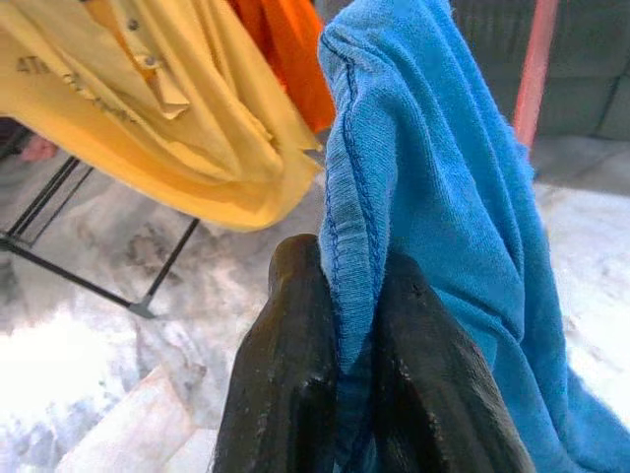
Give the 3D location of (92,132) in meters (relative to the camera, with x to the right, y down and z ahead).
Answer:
(-0.315, -0.146, 0.549)

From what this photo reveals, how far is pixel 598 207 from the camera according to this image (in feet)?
2.576

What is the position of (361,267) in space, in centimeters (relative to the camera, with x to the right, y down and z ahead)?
(0.8, 0.5, 6.7)

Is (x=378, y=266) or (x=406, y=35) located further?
(x=406, y=35)

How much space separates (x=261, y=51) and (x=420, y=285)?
62.0 centimetres

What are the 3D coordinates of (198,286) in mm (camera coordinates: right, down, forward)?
(-302, 126, 1007)

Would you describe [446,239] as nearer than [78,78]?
Yes

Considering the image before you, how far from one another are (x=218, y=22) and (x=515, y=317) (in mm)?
534

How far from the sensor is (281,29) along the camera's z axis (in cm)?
57.4

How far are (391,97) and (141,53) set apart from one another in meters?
0.524

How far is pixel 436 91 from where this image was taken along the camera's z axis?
0.102 metres

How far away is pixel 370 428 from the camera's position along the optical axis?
0.069 m

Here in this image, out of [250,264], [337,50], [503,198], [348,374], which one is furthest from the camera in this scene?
[250,264]

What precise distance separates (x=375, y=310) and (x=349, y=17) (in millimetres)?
73

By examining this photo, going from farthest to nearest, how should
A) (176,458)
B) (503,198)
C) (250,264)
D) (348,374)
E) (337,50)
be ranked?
(250,264), (176,458), (503,198), (337,50), (348,374)

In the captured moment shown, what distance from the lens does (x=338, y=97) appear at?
84mm

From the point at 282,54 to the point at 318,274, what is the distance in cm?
61.1

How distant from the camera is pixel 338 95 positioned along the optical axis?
85 millimetres

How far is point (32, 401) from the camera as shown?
0.996 metres

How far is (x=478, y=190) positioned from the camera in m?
0.113

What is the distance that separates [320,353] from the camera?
0.188 feet

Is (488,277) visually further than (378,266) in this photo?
Yes

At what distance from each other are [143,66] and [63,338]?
0.887 meters
